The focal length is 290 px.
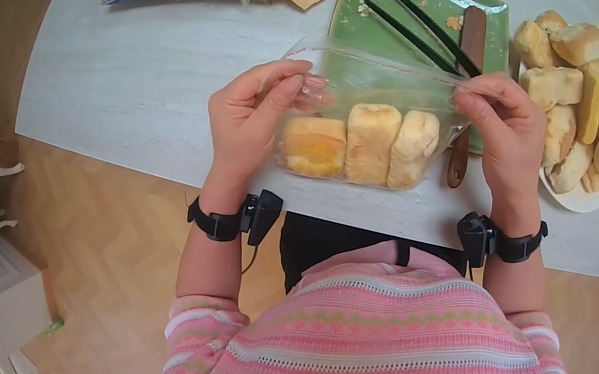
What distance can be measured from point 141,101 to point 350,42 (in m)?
0.299

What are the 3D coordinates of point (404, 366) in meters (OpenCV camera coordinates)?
(0.070, 0.128, 0.165)

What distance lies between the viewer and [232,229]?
1.043 feet

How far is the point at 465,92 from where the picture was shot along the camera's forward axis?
0.195 meters

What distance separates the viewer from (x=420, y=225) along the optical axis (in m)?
0.338

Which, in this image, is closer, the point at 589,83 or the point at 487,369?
the point at 487,369

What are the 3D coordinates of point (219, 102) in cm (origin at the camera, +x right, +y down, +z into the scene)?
(-6.9, -7.2, 23.2)

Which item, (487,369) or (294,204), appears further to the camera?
(294,204)

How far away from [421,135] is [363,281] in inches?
5.62

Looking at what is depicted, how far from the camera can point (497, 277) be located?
0.879ft

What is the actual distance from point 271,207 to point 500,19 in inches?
15.77

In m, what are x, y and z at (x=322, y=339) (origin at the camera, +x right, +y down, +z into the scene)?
(0.015, 0.118, 0.201)

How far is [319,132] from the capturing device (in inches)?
10.88

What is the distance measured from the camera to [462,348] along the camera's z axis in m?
0.166

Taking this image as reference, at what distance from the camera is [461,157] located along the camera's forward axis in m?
0.288

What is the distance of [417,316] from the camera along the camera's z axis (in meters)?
0.204

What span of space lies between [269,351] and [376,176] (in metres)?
0.205

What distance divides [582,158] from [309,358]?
0.417 m

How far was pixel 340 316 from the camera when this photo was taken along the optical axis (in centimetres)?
21.5

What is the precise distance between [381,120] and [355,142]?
33 mm
